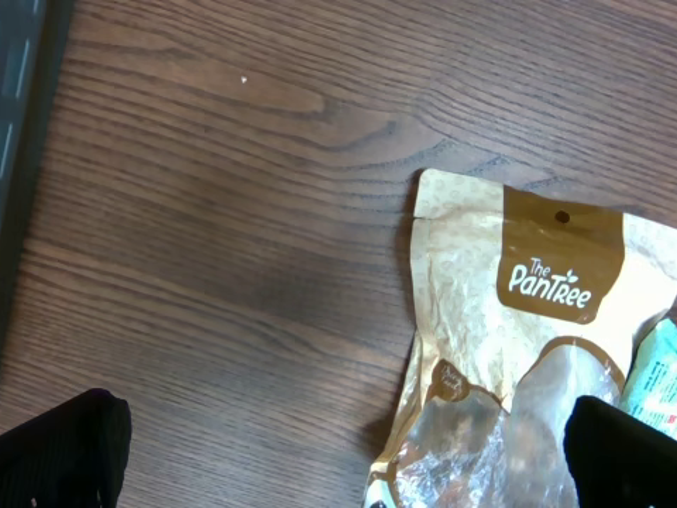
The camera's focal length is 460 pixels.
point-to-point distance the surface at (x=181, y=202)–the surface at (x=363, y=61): 12.4 cm
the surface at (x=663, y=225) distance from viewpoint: 24.9 cm
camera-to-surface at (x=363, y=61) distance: 24.1 cm
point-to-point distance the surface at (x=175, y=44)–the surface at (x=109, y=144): 6.4 cm
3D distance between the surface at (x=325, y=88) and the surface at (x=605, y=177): 16.0 cm
